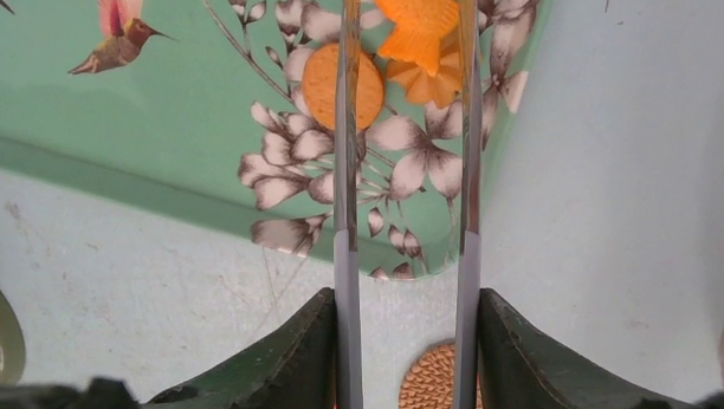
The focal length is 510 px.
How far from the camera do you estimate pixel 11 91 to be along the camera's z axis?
1.029 feet

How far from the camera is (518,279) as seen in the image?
0.929ft

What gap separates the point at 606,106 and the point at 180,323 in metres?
0.297

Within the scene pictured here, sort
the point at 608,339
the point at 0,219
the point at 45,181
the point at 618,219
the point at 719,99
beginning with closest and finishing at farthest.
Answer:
the point at 719,99
the point at 618,219
the point at 608,339
the point at 45,181
the point at 0,219

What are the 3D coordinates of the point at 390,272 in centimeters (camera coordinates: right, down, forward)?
(1.7, 3.8, 28.2)

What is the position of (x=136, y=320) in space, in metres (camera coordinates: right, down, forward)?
(-0.155, 0.081, 0.362)

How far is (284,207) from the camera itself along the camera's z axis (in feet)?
0.980

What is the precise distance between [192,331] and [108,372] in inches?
3.50

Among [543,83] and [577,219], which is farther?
[577,219]

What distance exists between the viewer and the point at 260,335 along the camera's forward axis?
0.342m

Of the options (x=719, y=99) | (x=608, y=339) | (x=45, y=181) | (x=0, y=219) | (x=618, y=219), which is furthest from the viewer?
(x=0, y=219)

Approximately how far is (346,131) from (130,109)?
19.3cm

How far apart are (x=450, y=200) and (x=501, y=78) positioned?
0.224 ft

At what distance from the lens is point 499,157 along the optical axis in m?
0.256

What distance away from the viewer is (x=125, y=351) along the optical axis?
37.6cm

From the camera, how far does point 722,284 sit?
0.838 ft

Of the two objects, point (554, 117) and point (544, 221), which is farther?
point (544, 221)

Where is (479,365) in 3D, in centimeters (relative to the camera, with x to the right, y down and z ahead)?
(3.0, 4.2, 12.7)

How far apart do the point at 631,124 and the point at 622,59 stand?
32mm

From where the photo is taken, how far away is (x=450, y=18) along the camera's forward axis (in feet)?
0.736

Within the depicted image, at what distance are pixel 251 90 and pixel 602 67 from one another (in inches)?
6.96

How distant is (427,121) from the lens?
0.261m

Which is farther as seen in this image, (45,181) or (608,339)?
(45,181)
